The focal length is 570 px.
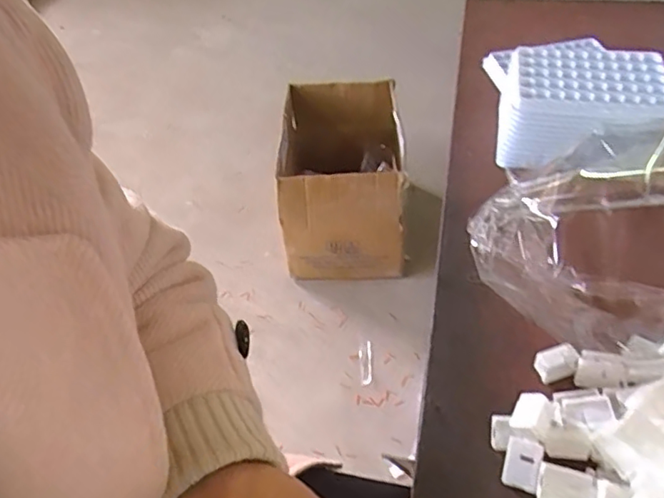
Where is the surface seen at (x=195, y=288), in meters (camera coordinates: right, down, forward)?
(-0.092, 0.027, 0.386)

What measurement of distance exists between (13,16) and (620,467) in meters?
0.379

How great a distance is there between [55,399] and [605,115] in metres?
0.440

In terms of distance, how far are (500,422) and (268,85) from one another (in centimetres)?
174.2

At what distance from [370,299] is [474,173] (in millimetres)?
827

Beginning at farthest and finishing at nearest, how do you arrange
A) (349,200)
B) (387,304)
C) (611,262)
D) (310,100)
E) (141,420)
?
(310,100), (387,304), (349,200), (611,262), (141,420)

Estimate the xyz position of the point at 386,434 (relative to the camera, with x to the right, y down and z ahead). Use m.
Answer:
(0.107, 0.366, 1.123)

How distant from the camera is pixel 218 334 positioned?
0.359 meters

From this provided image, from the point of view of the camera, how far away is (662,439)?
0.957 ft

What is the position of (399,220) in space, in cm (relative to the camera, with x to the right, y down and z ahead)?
(14.1, -5.9, 119.2)

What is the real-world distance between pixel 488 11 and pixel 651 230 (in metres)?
0.389

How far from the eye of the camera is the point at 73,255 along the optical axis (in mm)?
246

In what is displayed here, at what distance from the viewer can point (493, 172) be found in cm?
52.8

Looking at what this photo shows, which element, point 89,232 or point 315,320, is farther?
point 315,320

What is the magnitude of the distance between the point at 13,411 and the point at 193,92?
6.769 feet

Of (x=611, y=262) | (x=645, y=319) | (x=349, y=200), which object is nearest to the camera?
(x=645, y=319)

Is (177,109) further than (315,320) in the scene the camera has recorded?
Yes

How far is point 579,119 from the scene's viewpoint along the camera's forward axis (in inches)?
18.07

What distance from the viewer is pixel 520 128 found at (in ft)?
1.610

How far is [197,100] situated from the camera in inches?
81.40

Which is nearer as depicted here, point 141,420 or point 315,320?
point 141,420

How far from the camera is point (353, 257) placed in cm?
130.3

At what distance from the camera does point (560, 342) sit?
0.370 meters
